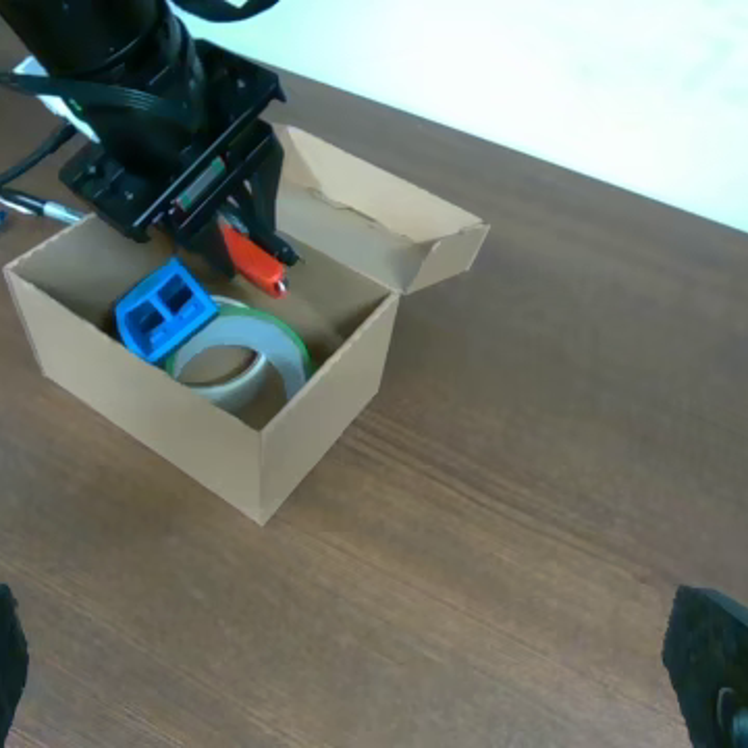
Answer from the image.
If one arm comes in from the left edge of the photo and another from the right, which arm is nearer to the white tape roll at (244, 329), left or right?
left
If someone crossed the blue block at (165, 308) over to the gripper's opposite side, would it move right or left as seen by the camera?
right
